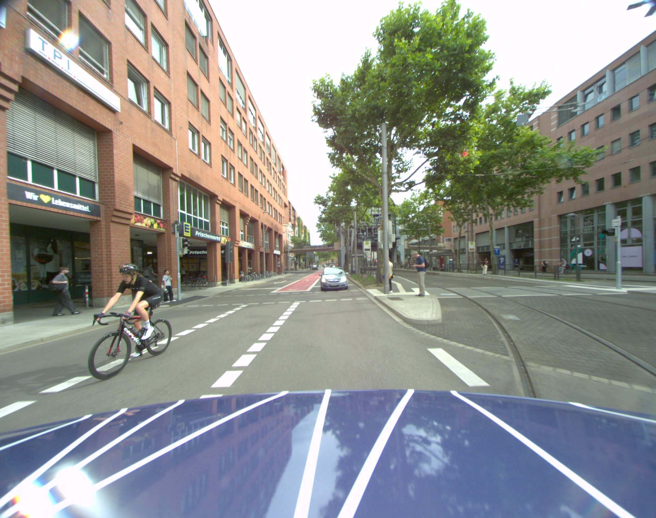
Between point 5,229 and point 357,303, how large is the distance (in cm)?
1160

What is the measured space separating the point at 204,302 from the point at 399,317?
35.1 ft

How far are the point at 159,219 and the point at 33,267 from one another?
5475 mm

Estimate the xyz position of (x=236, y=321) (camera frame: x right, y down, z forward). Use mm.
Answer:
(-3036, 2074, 7972)

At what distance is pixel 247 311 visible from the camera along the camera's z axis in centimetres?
992

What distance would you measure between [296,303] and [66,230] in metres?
11.6

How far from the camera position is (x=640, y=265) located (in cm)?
2163

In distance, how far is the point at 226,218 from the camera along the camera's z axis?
2314cm

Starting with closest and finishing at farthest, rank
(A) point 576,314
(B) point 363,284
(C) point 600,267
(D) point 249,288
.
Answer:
(A) point 576,314
(B) point 363,284
(D) point 249,288
(C) point 600,267

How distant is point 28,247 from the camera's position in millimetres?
10903

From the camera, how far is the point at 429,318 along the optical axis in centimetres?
685

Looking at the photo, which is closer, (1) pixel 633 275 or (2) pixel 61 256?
(2) pixel 61 256

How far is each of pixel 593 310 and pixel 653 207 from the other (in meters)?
23.9

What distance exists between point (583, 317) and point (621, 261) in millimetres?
26124

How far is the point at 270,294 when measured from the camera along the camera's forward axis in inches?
606

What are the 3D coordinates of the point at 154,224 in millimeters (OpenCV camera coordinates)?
(-9451, -1843, 13376)

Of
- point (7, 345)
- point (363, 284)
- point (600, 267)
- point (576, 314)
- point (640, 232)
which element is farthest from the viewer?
point (600, 267)

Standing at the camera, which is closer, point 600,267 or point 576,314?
point 576,314

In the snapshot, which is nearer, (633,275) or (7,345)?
(7,345)

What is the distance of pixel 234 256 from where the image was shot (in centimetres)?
2355

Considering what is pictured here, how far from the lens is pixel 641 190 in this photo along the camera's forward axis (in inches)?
843

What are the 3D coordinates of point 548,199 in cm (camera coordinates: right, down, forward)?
(2744, -733, 3082)

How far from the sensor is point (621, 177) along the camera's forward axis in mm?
22885
